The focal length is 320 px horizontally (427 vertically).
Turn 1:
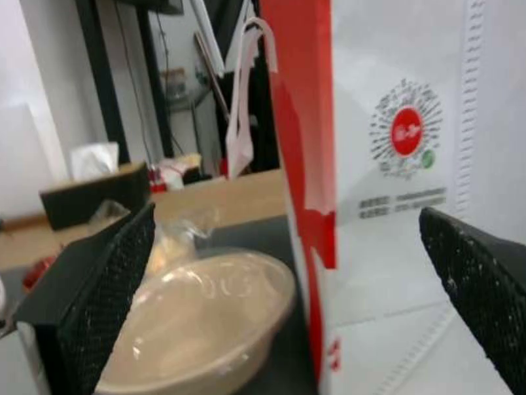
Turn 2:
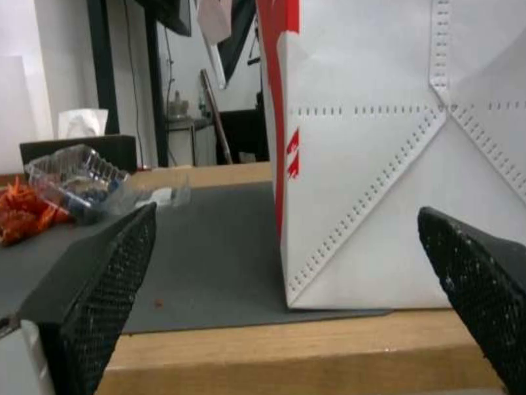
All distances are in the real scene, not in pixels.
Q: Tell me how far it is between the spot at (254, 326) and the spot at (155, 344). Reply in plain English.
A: About 6.4 cm apart.
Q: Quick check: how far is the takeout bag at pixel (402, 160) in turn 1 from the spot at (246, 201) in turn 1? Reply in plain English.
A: Around 55.1 cm, point to point.
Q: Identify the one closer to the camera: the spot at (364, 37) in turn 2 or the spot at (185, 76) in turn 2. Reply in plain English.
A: The nearer one is the spot at (364, 37) in turn 2.
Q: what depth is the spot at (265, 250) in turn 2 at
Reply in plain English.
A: It's roughly 32.2 cm from the lens.
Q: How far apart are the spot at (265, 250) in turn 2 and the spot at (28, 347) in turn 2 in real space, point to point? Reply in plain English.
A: Looks like 26.5 cm.
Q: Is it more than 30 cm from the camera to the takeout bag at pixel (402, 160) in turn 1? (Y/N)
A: N
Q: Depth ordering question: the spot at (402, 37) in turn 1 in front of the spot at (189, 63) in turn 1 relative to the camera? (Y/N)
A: Y
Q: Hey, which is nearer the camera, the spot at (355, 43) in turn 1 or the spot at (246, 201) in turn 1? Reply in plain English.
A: The spot at (355, 43) in turn 1 sits closer.
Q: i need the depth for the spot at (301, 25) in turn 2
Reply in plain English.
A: It's 18.6 cm away.
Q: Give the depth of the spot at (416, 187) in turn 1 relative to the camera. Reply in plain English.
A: Its depth is about 20.3 cm.
